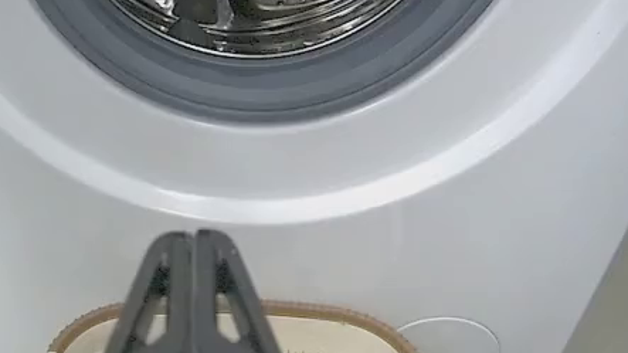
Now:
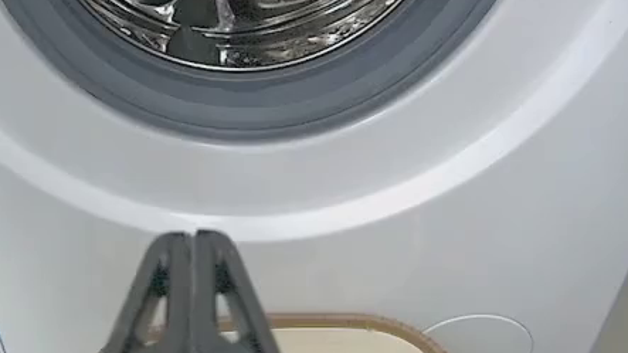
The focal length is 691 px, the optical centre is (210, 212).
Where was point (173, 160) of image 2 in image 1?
[164, 135]
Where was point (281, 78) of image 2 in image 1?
[276, 66]
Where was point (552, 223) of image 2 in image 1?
[528, 229]
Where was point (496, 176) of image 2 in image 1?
[478, 176]
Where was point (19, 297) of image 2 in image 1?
out of view
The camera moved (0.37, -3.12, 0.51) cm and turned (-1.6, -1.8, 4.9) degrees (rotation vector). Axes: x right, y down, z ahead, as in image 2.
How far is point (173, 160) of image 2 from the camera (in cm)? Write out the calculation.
Same point in image 1: (164, 135)
Lens distortion: small
With the camera's turn undone = (164, 135) rotated by (1.6, 1.8, -4.9) degrees = (178, 119)
Parallax in y = 119 - 160 = -41 px
Pixels from centre = 119 - 212 = -93 px
Depth = (focal length * move down - pixels from centre * move ahead) / parallax = (691 * (-3.12) - (-93) * 0.51) / (-41) = (-2155.92 - (-47.43)) / (-41) = -2108.49 / (-41) = 51.4 cm
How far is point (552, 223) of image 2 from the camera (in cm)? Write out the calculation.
Same point in image 1: (528, 229)
Lens distortion: small
With the camera's turn undone = (528, 229) rotated by (1.6, 1.8, -4.9) degrees = (554, 181)
Parallax in y = 181 - 223 = -42 px
Pixels from centre = 181 - 212 = -31 px
Depth = (focal length * move down - pixels from centre * move ahead) / parallax = (691 * (-3.12) - (-31) * 0.51) / (-42) = (-2155.92 - (-15.81)) / (-42) = -2140.11 / (-42) = 51.0 cm
